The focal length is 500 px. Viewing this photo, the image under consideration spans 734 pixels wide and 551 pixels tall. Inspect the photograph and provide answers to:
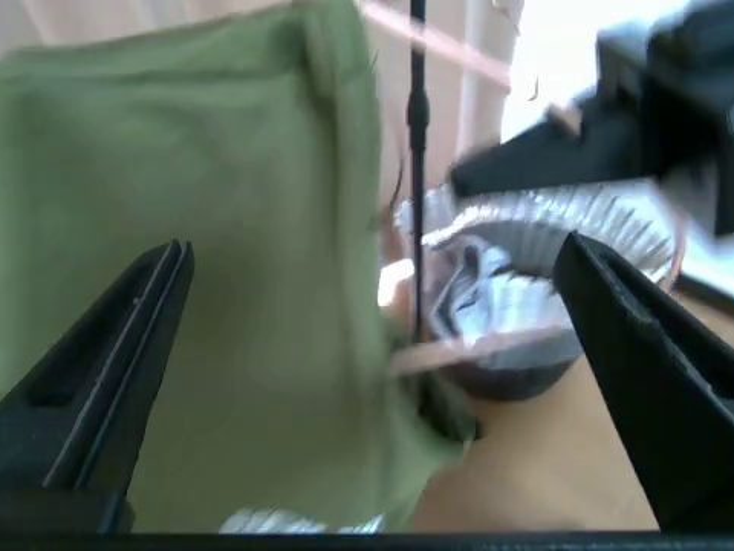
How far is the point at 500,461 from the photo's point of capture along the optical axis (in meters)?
1.163

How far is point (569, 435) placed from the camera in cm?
120.2

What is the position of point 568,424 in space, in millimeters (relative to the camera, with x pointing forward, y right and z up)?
(1219, 481, -358)

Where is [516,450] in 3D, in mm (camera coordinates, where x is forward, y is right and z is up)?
(1179, 346, -409)

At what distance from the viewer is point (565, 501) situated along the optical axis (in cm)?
110.5

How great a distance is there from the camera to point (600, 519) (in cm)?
107.3

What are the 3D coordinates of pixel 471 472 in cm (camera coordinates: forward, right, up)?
(114.7, 23.8, -44.8)

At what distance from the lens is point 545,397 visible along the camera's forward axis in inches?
49.91

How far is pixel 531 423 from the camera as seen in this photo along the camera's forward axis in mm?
1223

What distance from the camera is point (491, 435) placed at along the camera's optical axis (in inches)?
47.41

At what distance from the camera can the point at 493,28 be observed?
42.46 inches

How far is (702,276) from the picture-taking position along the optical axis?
1452mm
